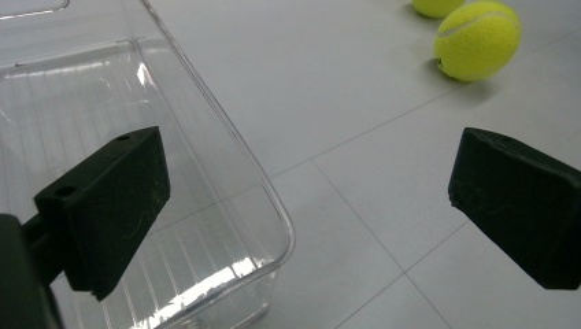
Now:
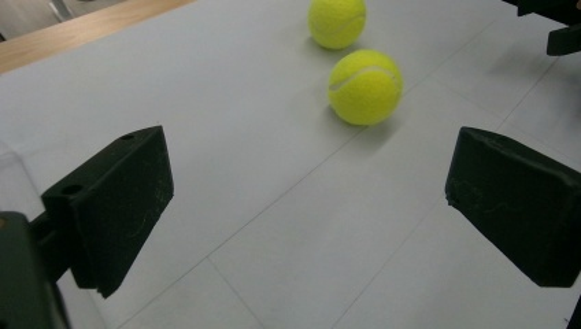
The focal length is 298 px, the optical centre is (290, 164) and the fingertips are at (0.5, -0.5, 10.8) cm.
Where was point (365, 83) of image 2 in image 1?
[488, 27]
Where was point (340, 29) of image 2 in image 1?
out of view
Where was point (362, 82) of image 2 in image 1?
[484, 26]
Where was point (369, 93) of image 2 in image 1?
[489, 38]
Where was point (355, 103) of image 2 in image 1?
[470, 48]
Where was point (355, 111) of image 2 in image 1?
[467, 58]
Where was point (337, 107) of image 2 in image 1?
[445, 54]
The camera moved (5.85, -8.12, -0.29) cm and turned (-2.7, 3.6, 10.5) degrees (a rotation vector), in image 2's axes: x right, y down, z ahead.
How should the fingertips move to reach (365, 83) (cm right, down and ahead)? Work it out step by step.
Match in image 1: (488, 27)
Lens distortion: small
With the camera's turn undone = (488, 27) rotated by (2.7, -3.6, -10.5) degrees = (438, -17)
Parallax in y = -17 - 83 = -100 px
Pixels from centre = -17 - 164 = -181 px
Depth = (focal length * move down - pixels from centre * move ahead) / parallax = (298 * (-8.12) - (-181) * (-0.29)) / (-100) = (-2419.76 - 52.49) / (-100) = -2472.25 / (-100) = 24.7 cm
Right of the camera = (x - centre x) * depth / focal length = (365 - 290) * 24.7 / 298 = 6.2 cm
Down from the camera = (y - centre y) * depth / focal length = (83 - 164) * 24.7 / 298 = -6.7 cm
From the fingertips = (right, down, depth) - fingertips = (6.2, -6.7, 24.7) - (0.5, -0.5, 10.8) = (5.7, -6.2, 13.9) cm
Would the fingertips close on that exact spot? no
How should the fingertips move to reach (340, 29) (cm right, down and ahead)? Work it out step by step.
Match in image 1: out of view, so can't triangulate
Depth ≈ 31.9 cm
Right of the camera ≈ 5.4 cm
Down from the camera ≈ -14.6 cm
From the fingertips = (right, down, depth) - fingertips = (5.4, -14.6, 31.9) - (0.5, -0.5, 10.8) = (4.9, -14.1, 21.1) cm
Would the fingertips close on that exact spot? no
